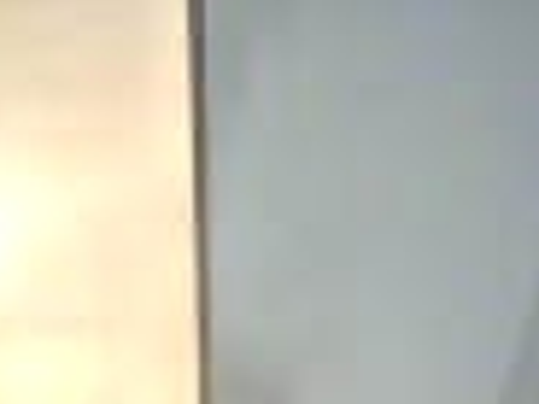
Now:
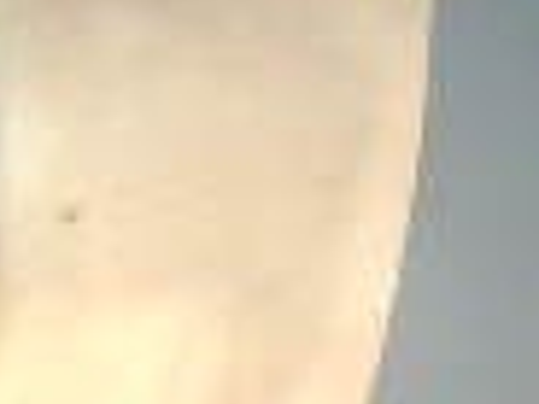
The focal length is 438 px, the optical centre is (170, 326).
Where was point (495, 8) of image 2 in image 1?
[398, 177]
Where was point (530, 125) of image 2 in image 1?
[422, 279]
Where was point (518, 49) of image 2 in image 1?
[415, 214]
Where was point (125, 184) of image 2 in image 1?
out of view
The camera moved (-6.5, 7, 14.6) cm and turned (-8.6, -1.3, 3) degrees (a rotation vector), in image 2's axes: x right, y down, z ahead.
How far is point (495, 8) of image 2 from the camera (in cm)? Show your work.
In image 1: (398, 177)
Lens distortion: too large to triangulate
Estimated depth ~ 36.6 cm
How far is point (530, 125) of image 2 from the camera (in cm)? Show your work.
In image 1: (422, 279)
Lens distortion: too large to triangulate
Estimated depth ~ 40.2 cm
